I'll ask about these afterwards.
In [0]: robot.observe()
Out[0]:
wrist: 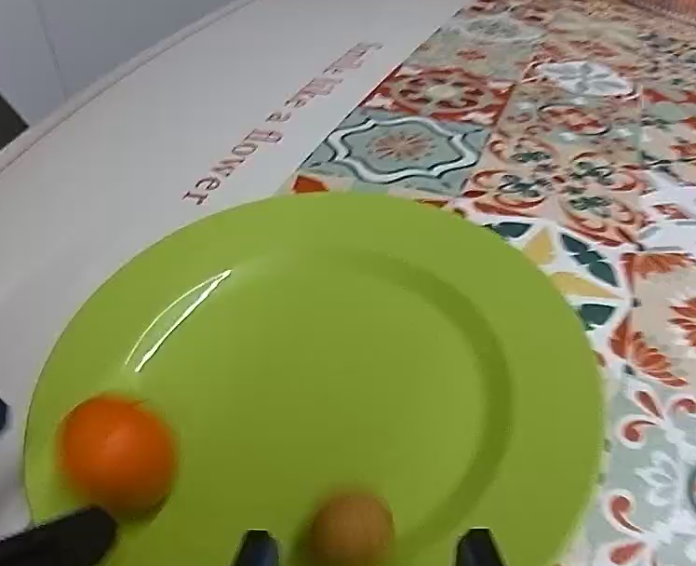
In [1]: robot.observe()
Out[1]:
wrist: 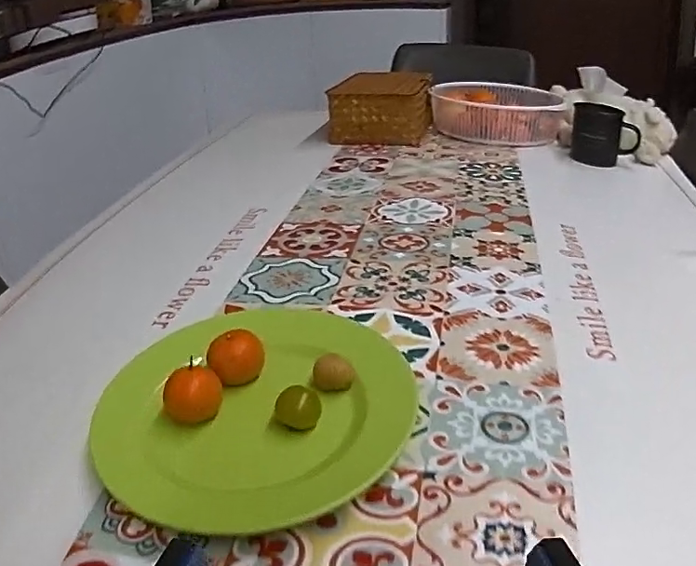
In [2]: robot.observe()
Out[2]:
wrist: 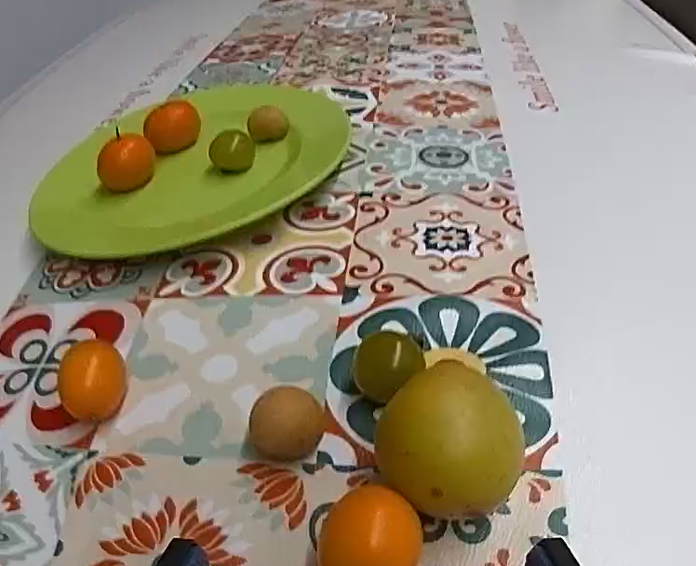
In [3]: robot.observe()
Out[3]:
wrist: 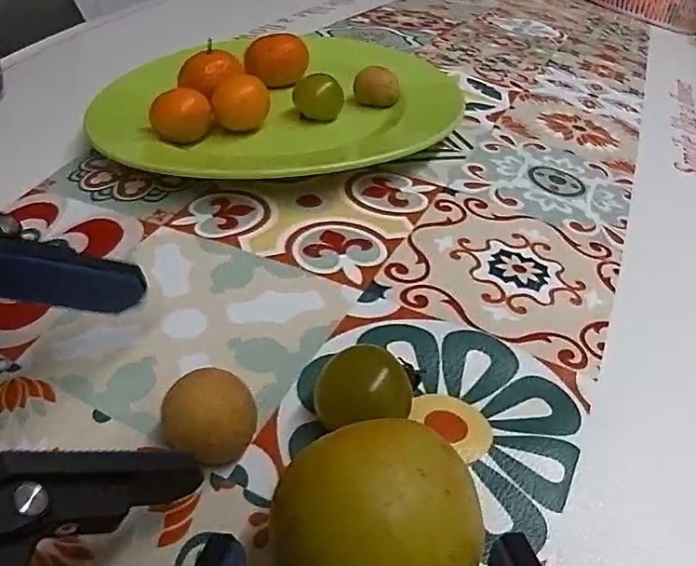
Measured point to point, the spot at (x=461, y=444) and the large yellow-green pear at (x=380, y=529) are 7cm apart.
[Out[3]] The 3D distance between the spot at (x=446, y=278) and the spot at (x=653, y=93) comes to 38cm.
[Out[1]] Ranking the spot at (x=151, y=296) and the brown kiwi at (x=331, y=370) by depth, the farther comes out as the spot at (x=151, y=296).
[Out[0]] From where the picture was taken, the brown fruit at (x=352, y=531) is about 15cm away.
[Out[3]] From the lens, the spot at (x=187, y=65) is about 32cm away.
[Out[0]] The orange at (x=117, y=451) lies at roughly 16cm from the camera.
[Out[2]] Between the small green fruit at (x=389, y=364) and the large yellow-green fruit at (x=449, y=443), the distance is 6cm.
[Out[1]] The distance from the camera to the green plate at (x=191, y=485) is 32cm.
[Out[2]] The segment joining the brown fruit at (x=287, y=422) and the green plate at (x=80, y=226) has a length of 21cm.
